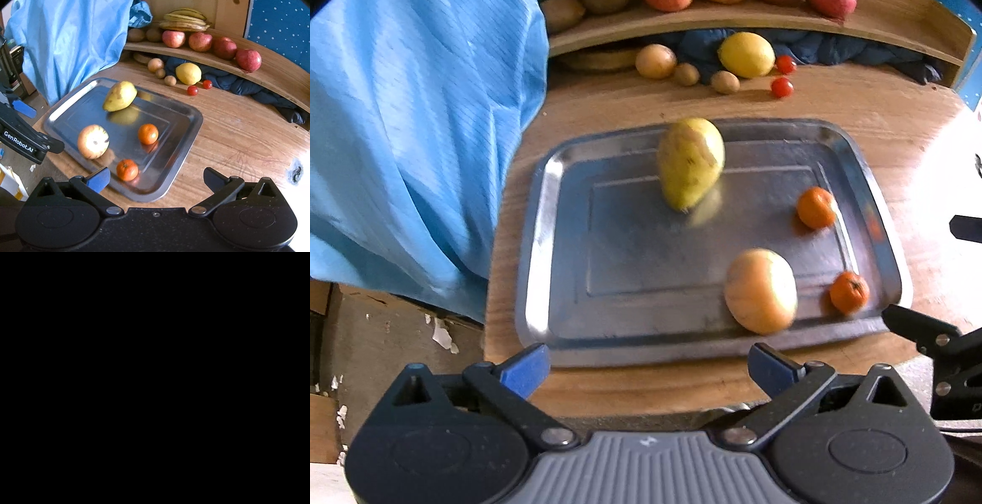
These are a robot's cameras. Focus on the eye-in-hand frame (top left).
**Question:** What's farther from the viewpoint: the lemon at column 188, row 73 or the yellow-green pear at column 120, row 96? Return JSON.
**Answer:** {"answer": "lemon"}

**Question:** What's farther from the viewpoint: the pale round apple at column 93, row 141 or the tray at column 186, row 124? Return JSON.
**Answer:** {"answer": "tray"}

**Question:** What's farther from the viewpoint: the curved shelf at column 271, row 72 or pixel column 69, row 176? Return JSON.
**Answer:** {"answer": "curved shelf at column 271, row 72"}

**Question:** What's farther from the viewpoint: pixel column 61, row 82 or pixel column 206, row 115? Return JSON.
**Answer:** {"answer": "pixel column 61, row 82"}

